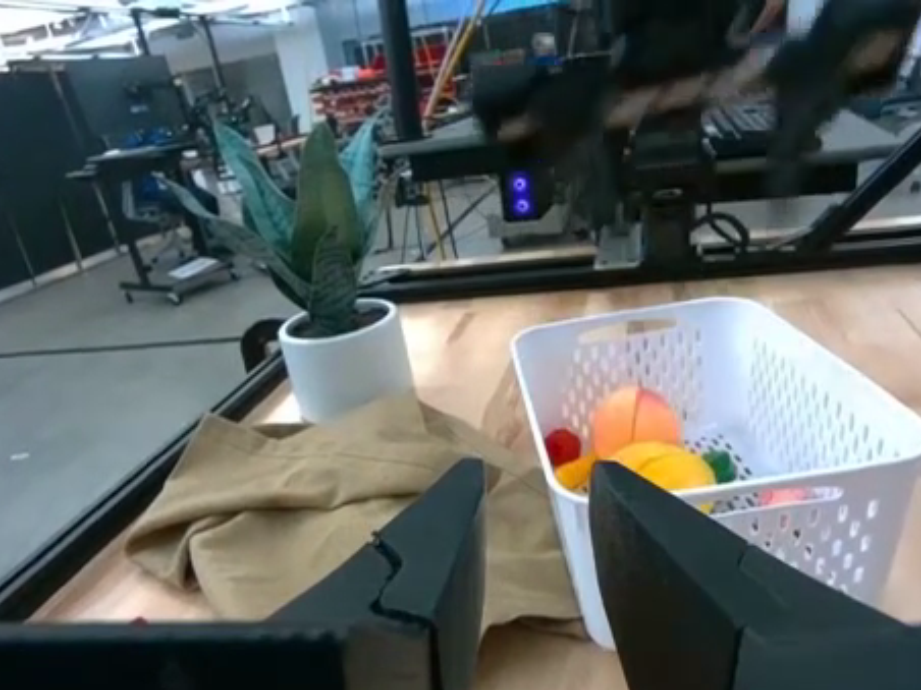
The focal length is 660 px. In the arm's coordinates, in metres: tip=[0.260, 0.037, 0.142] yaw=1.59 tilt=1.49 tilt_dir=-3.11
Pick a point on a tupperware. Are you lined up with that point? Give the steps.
Tupperware: pixel (728, 436)
Spot straight below the gripper: below the image
Gap right in the image: about 0.122 m
Gap up in the image: about 0.271 m
Image right, in the arm's axes = (cos(yaw), sin(yaw)) = (cos(1.59), sin(1.59)) = (-0.019, 1.000)
Image up, in the arm's axes = (-sin(yaw), cos(yaw)) = (-1.000, -0.019)
Move = gap right * image right + gap up * image up = 0.122 * (-0.019, 1.000) + 0.271 * (-1.000, -0.019) = (-0.273, 0.117) m
Target = tip + move = (0.260, 0.037) + (-0.273, 0.117) = (-0.013, 0.154) m
Distance to move = sqrt((-0.273)^2 + 0.117^2) = 0.297 m
Lined up (within 0.02 m)? 0.297 >= 0.02, so no
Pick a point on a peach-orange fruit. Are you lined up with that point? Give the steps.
Peach-orange fruit: pixel (636, 416)
Spot straight below the gripper: below the image
Gap right in the image: about 0.058 m
Gap up in the image: about 0.230 m
Image right, in the arm's axes = (cos(yaw), sin(yaw)) = (cos(1.59), sin(1.59)) = (-0.019, 1.000)
Image up, in the arm's axes = (-sin(yaw), cos(yaw)) = (-1.000, -0.019)
Move = gap right * image right + gap up * image up = 0.058 * (-0.019, 1.000) + 0.230 * (-1.000, -0.019) = (-0.231, 0.054) m
Target = tip + move = (0.260, 0.037) + (-0.231, 0.054) = (0.029, 0.091) m
Distance to move = sqrt((-0.231)^2 + 0.054^2) = 0.237 m
Lined up (within 0.02 m)? 0.237 >= 0.02, so no
